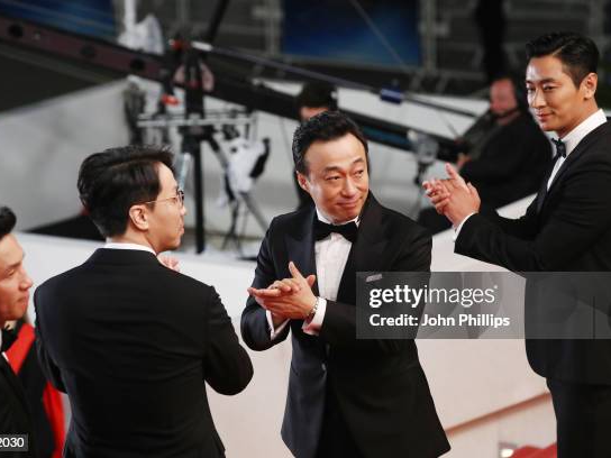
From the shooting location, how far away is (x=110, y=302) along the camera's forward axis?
3.90 meters

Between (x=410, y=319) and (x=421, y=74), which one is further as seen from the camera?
(x=421, y=74)

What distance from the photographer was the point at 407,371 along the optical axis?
4.43 meters

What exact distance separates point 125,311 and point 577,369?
1.26 m

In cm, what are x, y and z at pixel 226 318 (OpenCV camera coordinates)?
(-14, 16, 402)

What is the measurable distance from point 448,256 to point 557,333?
5.72 ft

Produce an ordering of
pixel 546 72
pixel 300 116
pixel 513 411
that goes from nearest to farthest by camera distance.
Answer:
pixel 546 72 → pixel 513 411 → pixel 300 116

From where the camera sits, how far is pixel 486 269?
6596 millimetres

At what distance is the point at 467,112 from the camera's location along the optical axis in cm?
1117

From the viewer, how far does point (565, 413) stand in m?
4.85

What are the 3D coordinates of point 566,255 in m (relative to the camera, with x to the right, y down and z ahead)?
(0.54, 0.05, 4.64)

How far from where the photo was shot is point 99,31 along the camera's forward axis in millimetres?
15829

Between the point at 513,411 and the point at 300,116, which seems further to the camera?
the point at 300,116

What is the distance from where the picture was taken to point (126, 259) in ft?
12.9

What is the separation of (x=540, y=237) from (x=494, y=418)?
2.45 metres

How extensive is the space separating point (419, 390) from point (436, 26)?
11.4m

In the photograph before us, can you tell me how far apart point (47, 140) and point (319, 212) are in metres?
7.98

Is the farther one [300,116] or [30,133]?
[30,133]

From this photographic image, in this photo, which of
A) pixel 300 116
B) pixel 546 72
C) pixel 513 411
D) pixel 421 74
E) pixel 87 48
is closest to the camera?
pixel 546 72

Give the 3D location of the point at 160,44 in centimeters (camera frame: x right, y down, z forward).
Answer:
(-79, -100, 1225)

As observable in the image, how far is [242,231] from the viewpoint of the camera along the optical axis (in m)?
12.7

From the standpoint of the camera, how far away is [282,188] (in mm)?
13007

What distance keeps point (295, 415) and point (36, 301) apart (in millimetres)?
679
